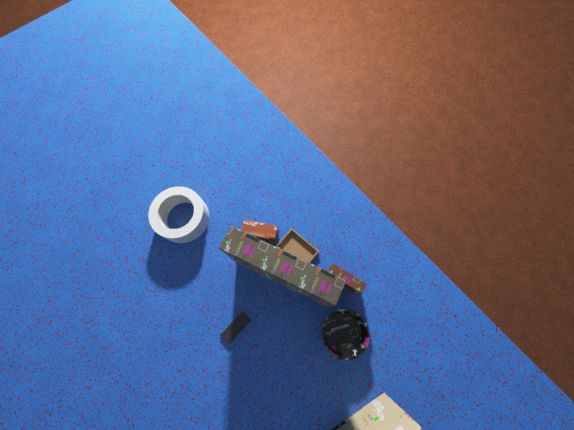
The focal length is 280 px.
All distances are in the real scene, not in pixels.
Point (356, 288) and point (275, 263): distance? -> Roughly 7.3 in
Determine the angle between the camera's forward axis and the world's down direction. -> Roughly 18 degrees
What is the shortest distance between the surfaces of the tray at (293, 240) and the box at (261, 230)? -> Roughly 0.3 in
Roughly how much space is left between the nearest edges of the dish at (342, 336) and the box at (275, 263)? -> Roughly 0.7 in
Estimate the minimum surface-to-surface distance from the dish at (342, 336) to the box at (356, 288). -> Roughly 1.3 in
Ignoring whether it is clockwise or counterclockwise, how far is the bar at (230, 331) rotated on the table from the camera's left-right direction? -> Roughly 47 degrees
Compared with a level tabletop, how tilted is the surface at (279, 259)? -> Roughly 0 degrees
